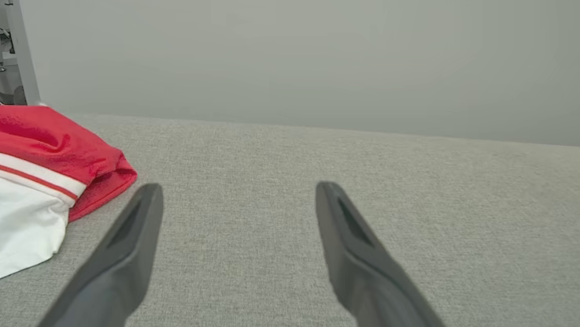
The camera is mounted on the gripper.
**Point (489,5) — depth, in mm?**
roughly 634 mm

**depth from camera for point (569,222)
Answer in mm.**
roughly 375 mm

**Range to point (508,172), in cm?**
roughly 44.4 cm

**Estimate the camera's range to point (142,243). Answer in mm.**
roughly 80 mm

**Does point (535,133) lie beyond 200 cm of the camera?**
nope

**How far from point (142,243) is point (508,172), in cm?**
roughly 44.8 cm

